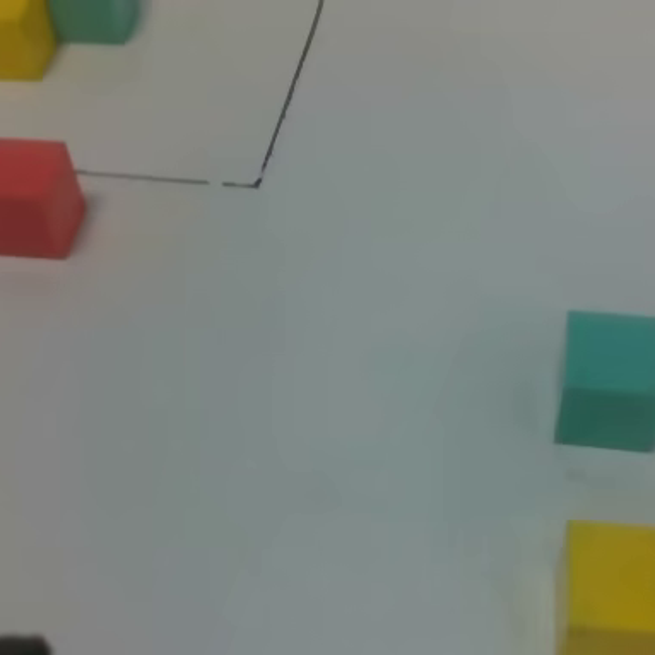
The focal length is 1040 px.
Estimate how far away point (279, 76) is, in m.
0.595
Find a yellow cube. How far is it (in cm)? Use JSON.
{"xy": [623, 580], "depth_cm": 35.1}
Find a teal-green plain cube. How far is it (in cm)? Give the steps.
Pixel: (616, 383)
Opposite edges: (608, 446), (622, 315)
Size in pixels = sqrt((622 - 608)**2 + (446 - 315)**2) = 132 px
Real size ~ 5.3 cm
Distance = focal length * real size / size in pixels = 1040 * 5.3 / 132 = 41.8 cm
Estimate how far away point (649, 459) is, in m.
0.423
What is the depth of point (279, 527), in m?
0.408
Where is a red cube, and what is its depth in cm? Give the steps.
Pixel: (19, 192)
Opposite edges: (19, 255), (25, 140)
Size in pixels = sqrt((25 - 19)**2 + (255 - 140)**2) = 115 px
Real size ~ 5.4 cm
Distance = focal length * real size / size in pixels = 1040 * 5.4 / 115 = 48.8 cm
